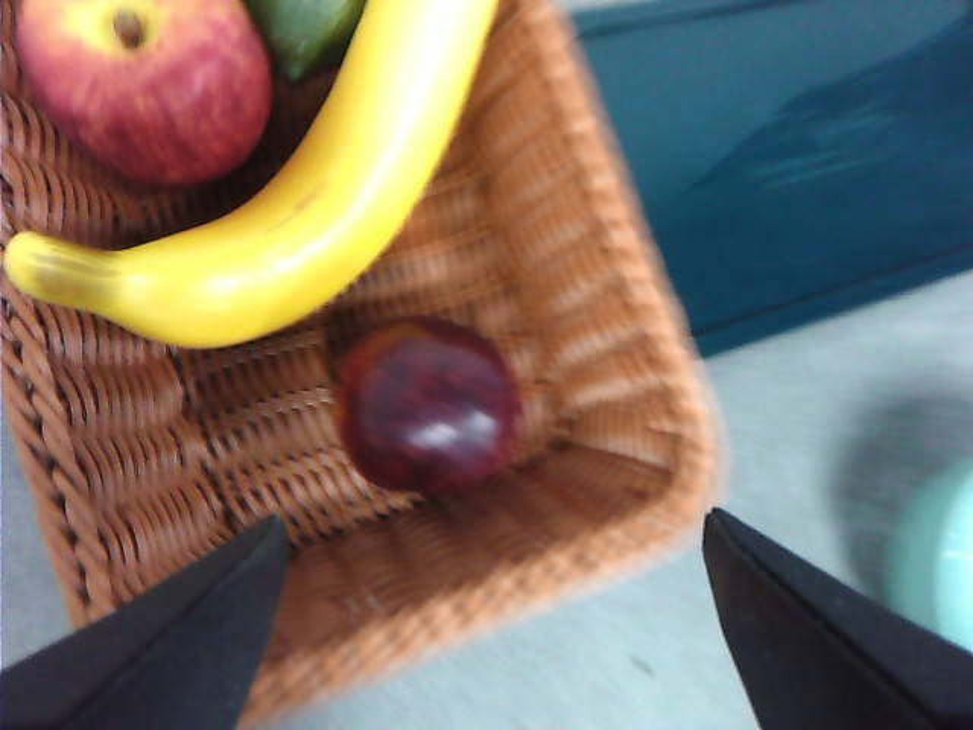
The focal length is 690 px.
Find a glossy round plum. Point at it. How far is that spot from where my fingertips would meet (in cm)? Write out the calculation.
Where the fingertips would meet: pixel (503, 531), depth: about 12.3 cm
Glossy round plum: pixel (427, 405), depth: about 19.9 cm
Forward = object depth - fingertip depth = 19.9 - 12.3 = 7.6 cm
Right of the fingertips: about -2.1 cm
Down from the fingertips: about -1.8 cm
Total distance = sqrt(forward^2 + right^2 + down^2) = sqrt(7.6^2 + (-2.1)^2 + (-1.8)^2) = 8.1 cm
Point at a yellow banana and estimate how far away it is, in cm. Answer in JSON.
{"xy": [306, 199], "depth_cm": 22.3}
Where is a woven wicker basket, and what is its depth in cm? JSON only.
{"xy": [608, 304], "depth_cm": 24.2}
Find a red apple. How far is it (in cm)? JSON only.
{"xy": [145, 78], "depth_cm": 19.6}
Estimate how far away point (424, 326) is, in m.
0.215
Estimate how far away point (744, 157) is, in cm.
31.5
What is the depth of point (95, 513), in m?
0.186
